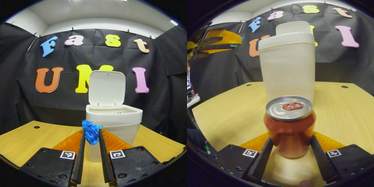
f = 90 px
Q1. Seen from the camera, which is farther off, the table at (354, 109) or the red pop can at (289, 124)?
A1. table

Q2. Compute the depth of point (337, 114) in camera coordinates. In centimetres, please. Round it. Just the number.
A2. 22

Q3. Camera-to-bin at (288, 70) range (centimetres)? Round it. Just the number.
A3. 26

